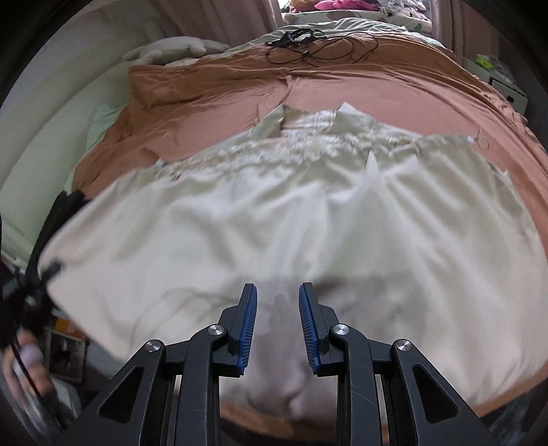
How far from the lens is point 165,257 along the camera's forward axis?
0.25 m

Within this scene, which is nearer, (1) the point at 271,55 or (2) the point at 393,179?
(2) the point at 393,179

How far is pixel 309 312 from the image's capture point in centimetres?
9.5

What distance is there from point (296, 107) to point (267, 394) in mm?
494

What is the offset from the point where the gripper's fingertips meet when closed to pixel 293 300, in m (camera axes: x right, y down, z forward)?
(0.013, 0.019, 0.050)

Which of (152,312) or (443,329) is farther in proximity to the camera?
(152,312)

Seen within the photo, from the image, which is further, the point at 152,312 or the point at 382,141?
the point at 382,141

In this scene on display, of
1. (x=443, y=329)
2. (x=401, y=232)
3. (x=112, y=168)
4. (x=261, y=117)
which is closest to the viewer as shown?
(x=443, y=329)

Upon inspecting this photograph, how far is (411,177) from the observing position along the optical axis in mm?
217

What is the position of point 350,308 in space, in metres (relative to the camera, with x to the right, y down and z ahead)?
(0.060, 0.059, 0.161)

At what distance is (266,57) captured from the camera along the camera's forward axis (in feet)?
1.92

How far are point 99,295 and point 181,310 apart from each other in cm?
16.6

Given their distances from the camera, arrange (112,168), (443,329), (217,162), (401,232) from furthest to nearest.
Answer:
(112,168), (217,162), (401,232), (443,329)

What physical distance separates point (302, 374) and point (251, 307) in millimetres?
92

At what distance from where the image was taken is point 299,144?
0.30 meters

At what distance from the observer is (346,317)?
0.516 feet

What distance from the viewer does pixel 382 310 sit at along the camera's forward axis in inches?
5.88

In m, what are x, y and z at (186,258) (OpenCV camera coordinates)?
(-0.108, 0.026, 0.236)

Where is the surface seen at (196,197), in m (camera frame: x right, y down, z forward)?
(-0.121, -0.059, 0.295)

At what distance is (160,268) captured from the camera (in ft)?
0.79

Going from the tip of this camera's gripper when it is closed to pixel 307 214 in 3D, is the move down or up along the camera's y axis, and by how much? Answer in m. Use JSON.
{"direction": "up", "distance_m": 0.060}

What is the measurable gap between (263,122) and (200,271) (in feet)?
0.89

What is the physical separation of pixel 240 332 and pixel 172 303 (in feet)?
0.54

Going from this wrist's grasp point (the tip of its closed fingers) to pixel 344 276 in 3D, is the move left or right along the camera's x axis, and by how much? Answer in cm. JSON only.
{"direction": "right", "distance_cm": 5.8}

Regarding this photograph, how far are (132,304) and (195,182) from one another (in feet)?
0.69

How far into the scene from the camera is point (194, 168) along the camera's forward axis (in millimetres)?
346

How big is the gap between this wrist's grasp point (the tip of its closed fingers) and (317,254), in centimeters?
8.0
